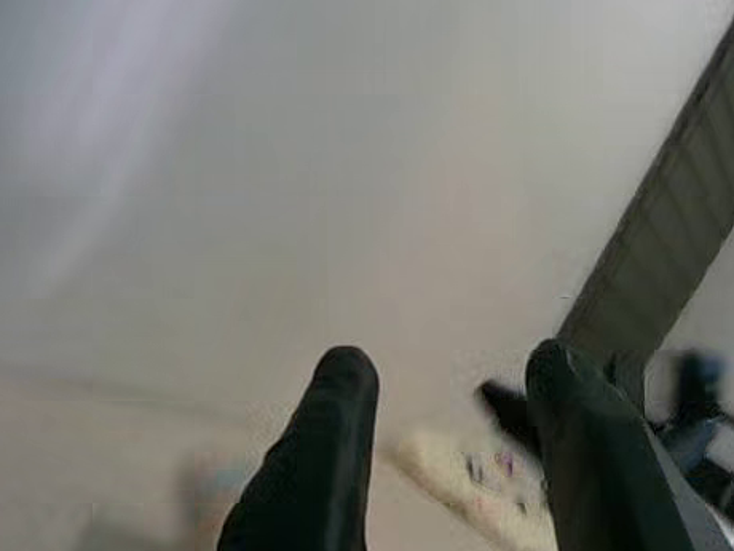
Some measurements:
In this image, the depth of point column 626, row 470 is roughly 71 mm.
Of the pair point column 150, row 408 and point column 425, row 479, the one farther out is point column 425, row 479.
Of point column 340, row 511 and point column 227, row 224, the more remote from the camera is point column 227, row 224.
Looking through the camera, point column 147, row 409 is about 1002 mm away.
The straight-line distance between point column 626, row 470 and point column 150, row 408 is 1014 mm.
